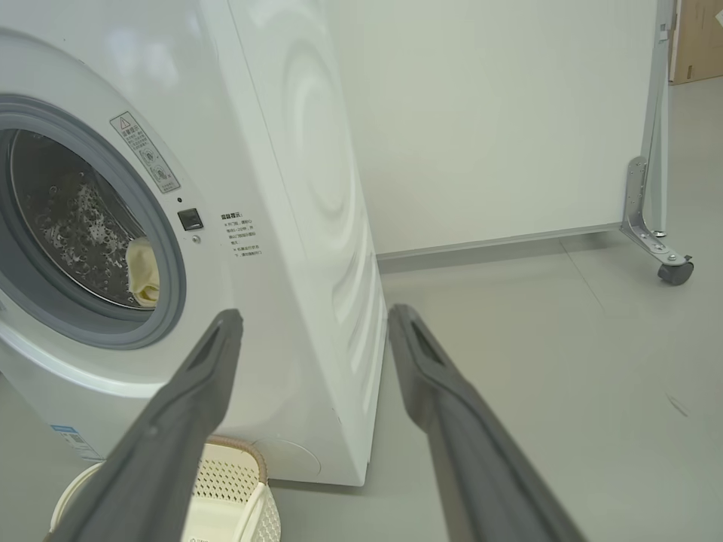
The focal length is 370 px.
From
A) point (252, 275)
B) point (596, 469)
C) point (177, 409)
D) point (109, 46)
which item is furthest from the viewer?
point (596, 469)

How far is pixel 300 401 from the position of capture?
464 millimetres

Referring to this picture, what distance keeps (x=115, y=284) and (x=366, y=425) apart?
0.474 metres

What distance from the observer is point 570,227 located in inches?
39.51

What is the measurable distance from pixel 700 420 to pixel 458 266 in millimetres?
609

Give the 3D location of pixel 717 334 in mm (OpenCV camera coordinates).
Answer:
(639, 115, 720)

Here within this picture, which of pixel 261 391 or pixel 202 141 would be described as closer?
pixel 202 141

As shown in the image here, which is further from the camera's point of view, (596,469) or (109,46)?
(596,469)

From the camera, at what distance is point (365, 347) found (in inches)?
24.80

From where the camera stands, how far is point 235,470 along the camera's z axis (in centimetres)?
54.0

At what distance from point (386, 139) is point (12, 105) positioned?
733mm

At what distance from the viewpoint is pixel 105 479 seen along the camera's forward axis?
5.5 centimetres

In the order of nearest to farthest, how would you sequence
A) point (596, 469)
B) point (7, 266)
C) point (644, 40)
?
point (7, 266)
point (596, 469)
point (644, 40)

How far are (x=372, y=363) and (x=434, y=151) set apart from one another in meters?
0.536

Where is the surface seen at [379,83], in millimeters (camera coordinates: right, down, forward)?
(39, -425, 850)

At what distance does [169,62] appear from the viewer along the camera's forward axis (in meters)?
0.273

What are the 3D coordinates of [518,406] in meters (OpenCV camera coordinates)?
(0.263, 0.231, 0.664)

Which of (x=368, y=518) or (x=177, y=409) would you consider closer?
(x=177, y=409)

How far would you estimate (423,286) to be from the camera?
1.041 metres

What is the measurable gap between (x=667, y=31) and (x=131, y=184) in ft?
3.378

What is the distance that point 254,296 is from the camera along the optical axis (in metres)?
0.384

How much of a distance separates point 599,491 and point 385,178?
28.84 inches

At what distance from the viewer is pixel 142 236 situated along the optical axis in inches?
25.18
